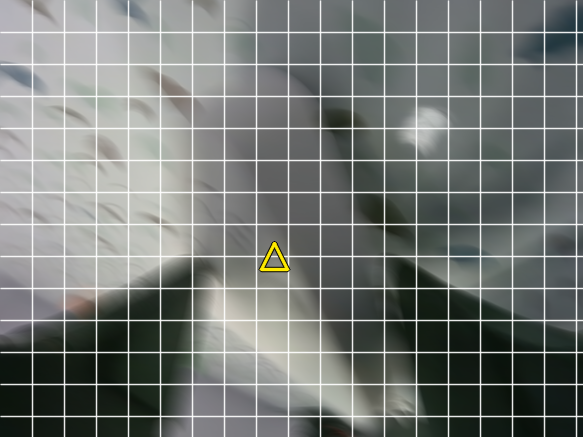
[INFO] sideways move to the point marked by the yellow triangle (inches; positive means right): -0.2
